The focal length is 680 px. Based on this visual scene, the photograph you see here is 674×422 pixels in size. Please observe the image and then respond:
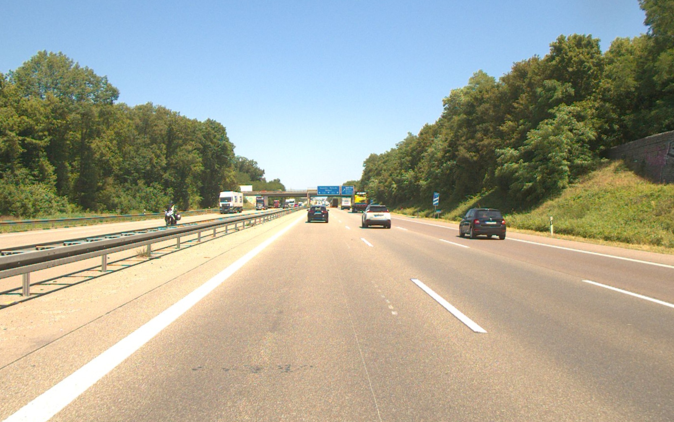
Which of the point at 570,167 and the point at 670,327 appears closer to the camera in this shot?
the point at 670,327

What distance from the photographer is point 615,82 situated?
2136 inches

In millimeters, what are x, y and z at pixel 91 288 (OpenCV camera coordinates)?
(-4342, 1309, 11993)

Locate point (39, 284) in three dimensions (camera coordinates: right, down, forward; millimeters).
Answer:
(-5502, 1296, 12513)

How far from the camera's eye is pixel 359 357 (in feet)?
22.5

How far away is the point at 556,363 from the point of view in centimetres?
677

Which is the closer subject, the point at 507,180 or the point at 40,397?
the point at 40,397

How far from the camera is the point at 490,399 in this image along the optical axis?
558cm

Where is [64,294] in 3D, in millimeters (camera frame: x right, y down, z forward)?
(-4525, 1327, 11253)

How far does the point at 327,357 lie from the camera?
6.92 metres

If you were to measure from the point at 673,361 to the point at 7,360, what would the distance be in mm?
6646

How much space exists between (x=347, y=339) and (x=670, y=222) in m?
28.7

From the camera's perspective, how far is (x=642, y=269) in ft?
56.4

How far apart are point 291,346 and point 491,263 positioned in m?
12.0

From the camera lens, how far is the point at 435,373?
625 cm

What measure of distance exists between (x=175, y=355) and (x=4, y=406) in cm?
200

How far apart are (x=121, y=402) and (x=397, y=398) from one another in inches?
85.9

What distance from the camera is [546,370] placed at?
636 centimetres

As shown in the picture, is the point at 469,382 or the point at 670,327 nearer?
the point at 469,382

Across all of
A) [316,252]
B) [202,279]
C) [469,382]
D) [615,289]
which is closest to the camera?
[469,382]

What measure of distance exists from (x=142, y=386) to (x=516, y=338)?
14.6 ft

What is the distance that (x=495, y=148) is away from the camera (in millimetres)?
67321

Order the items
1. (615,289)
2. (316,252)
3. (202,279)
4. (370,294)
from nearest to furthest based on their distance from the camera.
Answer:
(370,294)
(615,289)
(202,279)
(316,252)
